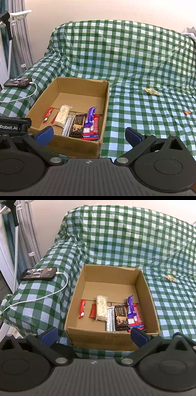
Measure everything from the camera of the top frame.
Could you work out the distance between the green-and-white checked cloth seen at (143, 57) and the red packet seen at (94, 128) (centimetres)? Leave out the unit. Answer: 59.8
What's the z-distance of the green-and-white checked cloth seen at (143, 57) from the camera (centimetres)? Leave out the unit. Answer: 71.3
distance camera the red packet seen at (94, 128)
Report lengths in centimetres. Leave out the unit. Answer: 41.4
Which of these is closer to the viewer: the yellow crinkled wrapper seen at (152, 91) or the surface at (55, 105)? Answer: surface at (55, 105)
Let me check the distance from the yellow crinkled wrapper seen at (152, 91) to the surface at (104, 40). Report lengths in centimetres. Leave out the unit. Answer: 46.1
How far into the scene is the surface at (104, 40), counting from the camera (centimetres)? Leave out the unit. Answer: 71.0
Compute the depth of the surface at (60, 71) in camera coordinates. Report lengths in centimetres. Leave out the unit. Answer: 72.6
